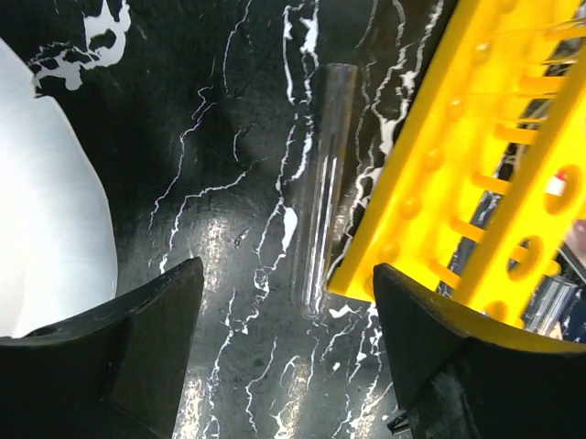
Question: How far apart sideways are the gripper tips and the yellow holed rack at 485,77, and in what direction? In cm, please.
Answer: 11.3 cm to the right

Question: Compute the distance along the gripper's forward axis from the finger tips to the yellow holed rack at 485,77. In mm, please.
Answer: about 117 mm

